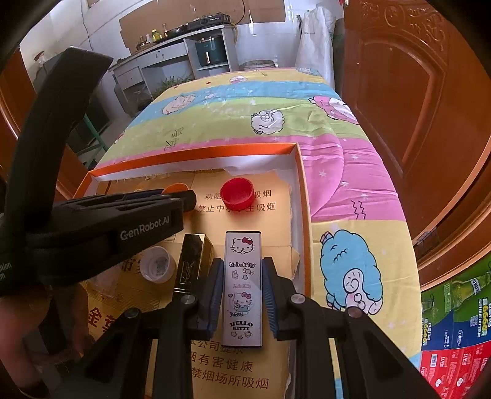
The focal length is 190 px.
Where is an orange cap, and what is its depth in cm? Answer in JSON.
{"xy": [176, 186], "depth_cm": 17.8}
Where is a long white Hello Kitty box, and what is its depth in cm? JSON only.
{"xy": [244, 288], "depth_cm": 11.1}
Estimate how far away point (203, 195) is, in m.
0.184
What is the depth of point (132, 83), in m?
1.261
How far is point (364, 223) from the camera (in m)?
0.144
